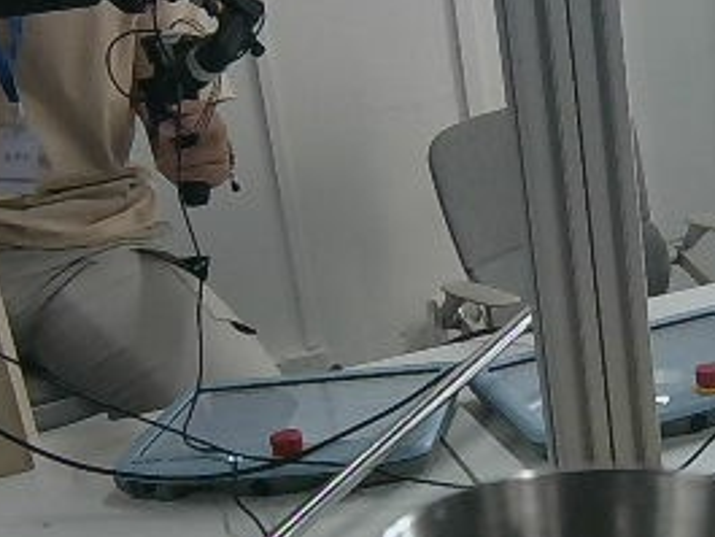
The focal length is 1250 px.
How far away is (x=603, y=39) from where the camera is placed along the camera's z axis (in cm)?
65.1

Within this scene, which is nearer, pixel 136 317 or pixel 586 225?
pixel 586 225

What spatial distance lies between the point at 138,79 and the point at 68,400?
0.43 metres

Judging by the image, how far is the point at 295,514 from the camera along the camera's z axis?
3.265 ft

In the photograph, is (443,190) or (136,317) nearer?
(136,317)

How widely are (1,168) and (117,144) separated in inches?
6.05

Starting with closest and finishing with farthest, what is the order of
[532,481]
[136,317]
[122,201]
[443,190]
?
1. [532,481]
2. [136,317]
3. [122,201]
4. [443,190]

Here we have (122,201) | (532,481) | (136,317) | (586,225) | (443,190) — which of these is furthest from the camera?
(443,190)

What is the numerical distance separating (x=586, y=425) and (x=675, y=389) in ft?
1.49

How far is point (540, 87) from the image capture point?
652mm

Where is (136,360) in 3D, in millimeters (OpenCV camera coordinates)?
(-265, 112, 1563)

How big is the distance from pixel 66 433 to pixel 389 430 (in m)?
0.43

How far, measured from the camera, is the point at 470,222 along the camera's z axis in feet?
7.37

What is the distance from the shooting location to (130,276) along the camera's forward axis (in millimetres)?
1632

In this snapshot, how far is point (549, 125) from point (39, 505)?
0.72 metres

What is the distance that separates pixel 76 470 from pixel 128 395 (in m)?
0.31

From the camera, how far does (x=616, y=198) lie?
671 mm

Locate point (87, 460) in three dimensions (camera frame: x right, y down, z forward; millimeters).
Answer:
(-263, 190, 1273)

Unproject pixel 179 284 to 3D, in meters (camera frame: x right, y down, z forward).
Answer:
(-0.223, 0.021, 1.634)

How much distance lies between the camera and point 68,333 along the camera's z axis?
1610mm

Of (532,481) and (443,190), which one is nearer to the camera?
(532,481)

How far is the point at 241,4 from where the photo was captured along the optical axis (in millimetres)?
1282

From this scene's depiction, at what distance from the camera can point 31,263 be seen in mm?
1659
